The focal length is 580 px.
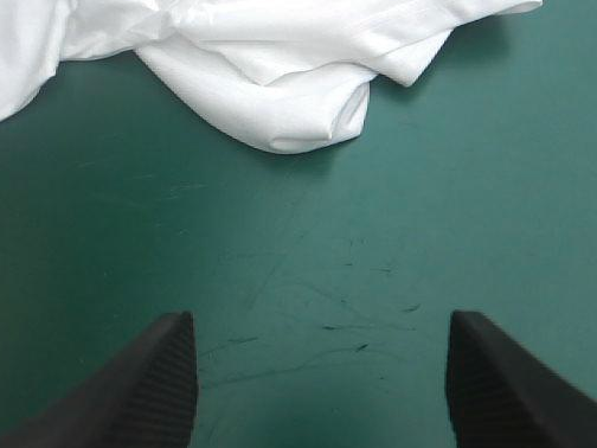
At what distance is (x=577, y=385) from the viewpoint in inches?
11.37

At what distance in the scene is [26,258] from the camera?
1.017 feet

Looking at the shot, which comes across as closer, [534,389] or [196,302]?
[534,389]

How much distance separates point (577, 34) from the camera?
347 millimetres

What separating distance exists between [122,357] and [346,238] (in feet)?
0.718

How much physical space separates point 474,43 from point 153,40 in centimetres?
18.9

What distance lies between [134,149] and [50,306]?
9.3cm

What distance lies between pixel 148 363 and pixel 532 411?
5.9cm

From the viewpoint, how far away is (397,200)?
317 millimetres

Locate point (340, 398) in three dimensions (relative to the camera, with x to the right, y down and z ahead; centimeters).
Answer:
(2.0, 8.5, 28.8)

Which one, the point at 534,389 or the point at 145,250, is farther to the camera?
the point at 145,250

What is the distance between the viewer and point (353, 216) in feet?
1.034

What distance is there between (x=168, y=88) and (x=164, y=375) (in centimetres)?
26.4

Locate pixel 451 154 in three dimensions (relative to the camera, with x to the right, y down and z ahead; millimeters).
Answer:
(86, -39, 325)

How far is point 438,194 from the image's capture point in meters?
0.318

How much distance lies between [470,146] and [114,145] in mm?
200

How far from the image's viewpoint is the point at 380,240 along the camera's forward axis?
0.311 metres

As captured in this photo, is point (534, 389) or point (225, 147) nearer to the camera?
point (534, 389)

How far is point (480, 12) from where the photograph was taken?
31.8 centimetres

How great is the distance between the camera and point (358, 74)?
32.5 centimetres

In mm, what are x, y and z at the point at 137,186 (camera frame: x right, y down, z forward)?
(-87, -20, 321)
